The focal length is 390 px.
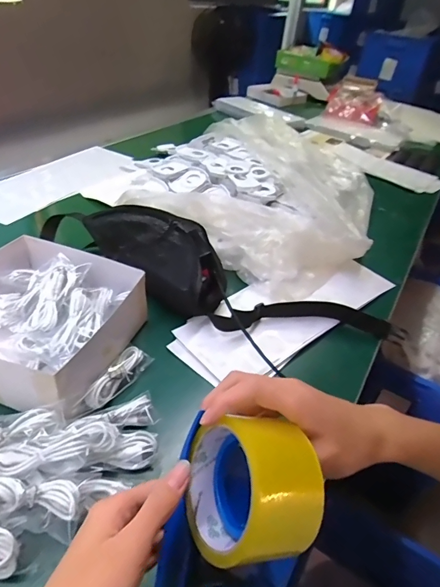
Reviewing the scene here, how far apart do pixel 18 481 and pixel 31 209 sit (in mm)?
610

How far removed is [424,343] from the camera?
3.361ft

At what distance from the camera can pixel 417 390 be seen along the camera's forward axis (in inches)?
38.30

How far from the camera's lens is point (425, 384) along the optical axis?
96.2cm

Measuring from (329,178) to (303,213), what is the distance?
0.253 meters

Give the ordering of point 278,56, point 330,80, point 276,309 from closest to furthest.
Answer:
point 276,309 < point 278,56 < point 330,80

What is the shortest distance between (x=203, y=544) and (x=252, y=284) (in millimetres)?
437

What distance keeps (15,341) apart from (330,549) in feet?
3.492

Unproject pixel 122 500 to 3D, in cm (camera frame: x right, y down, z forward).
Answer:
(-6.8, 14.3, 27.8)

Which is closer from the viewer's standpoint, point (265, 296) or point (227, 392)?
point (227, 392)

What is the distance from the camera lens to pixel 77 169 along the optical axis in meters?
0.993

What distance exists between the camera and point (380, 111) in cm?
158.9

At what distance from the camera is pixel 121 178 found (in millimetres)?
944

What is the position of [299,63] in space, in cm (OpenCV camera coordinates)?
(38.1, -110.4, 185.6)

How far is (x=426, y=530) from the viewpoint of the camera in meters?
1.072

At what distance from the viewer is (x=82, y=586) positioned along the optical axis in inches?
9.02

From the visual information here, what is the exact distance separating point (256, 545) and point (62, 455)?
20.7 cm

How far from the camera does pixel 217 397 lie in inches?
11.71

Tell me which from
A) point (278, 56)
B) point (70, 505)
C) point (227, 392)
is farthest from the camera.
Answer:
point (278, 56)

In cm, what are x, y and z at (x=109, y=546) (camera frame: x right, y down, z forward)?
(-6.7, 15.3, 24.3)

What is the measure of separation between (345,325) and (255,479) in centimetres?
42.2

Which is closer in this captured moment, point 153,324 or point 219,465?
point 219,465

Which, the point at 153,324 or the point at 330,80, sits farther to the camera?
the point at 330,80
